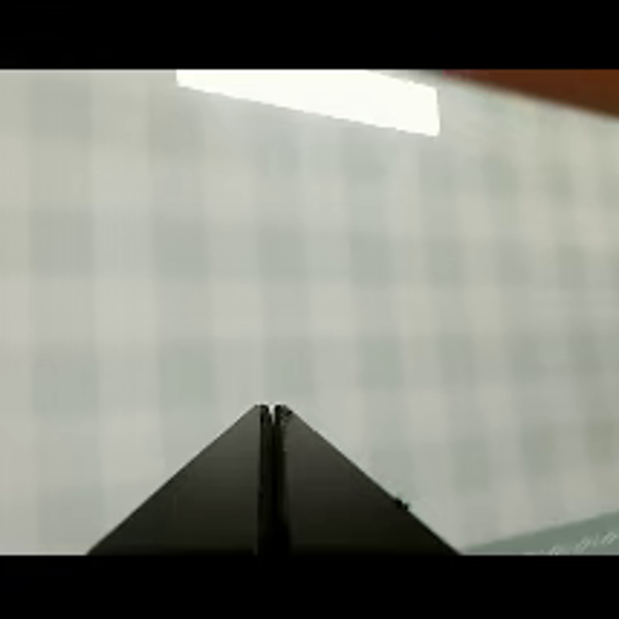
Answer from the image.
**In this picture, how far from the camera is the spot at pixel 198,432?**
Estimated at 44.9 centimetres.

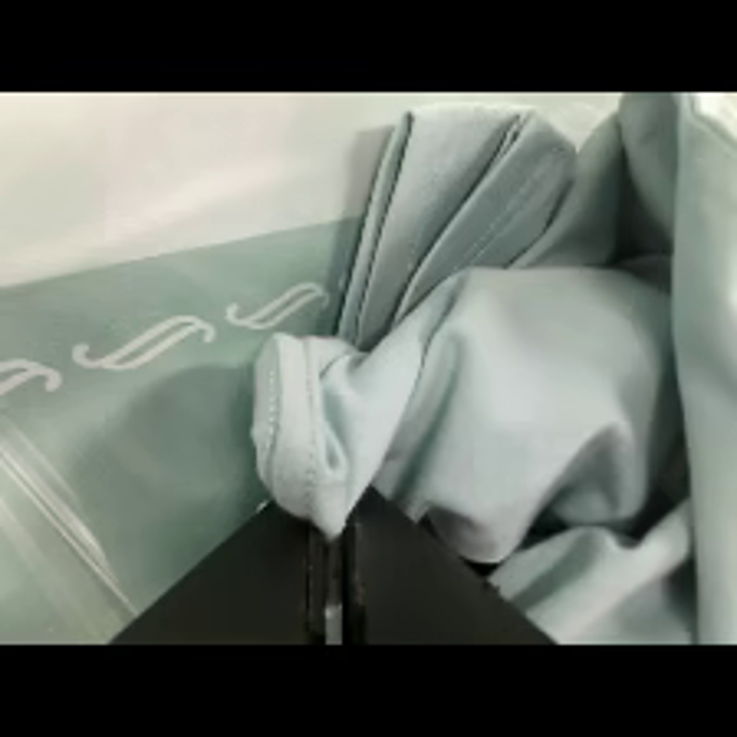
**In this picture, how far from the camera is the spot at pixel 366,172?**
Estimated at 18.5 centimetres.

